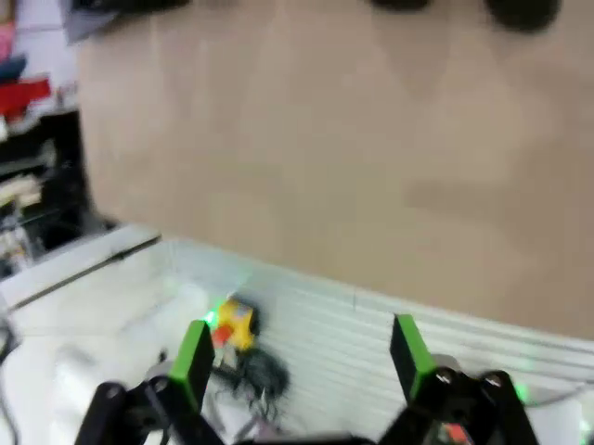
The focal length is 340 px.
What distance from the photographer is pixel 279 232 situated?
42.4 centimetres

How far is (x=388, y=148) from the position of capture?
0.32 m

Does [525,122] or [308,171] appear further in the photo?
[308,171]

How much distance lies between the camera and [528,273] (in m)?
0.28

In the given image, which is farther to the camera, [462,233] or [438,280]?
[438,280]

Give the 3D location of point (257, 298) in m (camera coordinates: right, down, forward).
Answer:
(-0.084, 0.146, 0.695)

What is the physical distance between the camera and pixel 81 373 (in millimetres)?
502

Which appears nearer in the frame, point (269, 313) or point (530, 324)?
point (530, 324)

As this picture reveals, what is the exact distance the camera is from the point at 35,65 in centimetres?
243.8

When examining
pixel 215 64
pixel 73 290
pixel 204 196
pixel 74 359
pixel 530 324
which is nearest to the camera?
pixel 530 324

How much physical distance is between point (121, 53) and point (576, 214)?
0.70 m

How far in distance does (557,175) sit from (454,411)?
0.26 m

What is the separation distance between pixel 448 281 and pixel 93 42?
2.479 ft

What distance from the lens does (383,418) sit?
623mm

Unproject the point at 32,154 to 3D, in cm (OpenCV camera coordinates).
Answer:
(-139.5, -39.6, 133.9)

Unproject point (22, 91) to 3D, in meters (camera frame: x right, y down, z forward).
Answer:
(-1.358, -0.685, 1.148)

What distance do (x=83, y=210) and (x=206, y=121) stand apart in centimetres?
318.7

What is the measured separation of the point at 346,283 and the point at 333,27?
0.946ft

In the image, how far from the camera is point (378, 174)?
33.1 centimetres

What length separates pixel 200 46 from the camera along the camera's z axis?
392 millimetres

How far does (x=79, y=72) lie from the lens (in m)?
0.58

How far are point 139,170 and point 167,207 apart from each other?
95 millimetres

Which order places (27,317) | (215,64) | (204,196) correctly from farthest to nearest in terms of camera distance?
(27,317), (204,196), (215,64)
